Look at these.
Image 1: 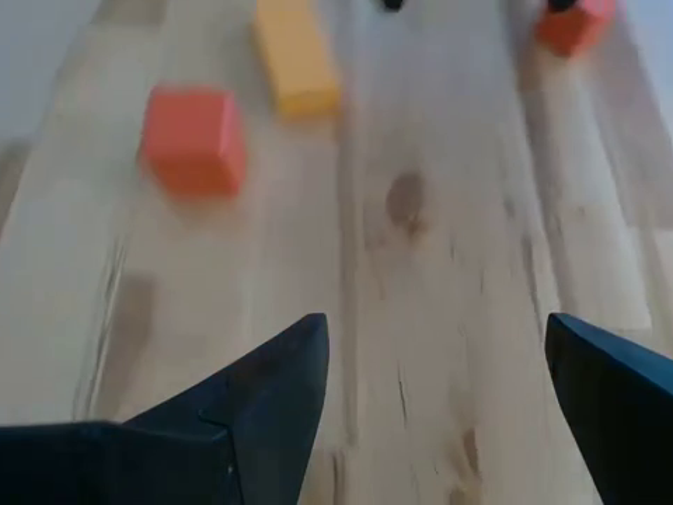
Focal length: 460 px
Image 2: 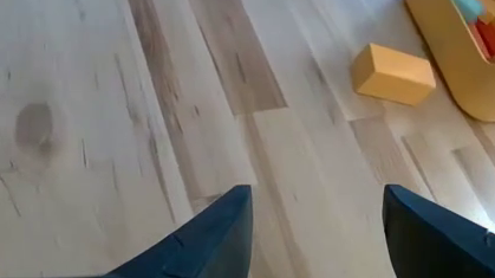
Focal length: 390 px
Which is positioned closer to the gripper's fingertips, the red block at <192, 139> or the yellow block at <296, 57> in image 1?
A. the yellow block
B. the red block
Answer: B
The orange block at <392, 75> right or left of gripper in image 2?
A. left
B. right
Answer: B
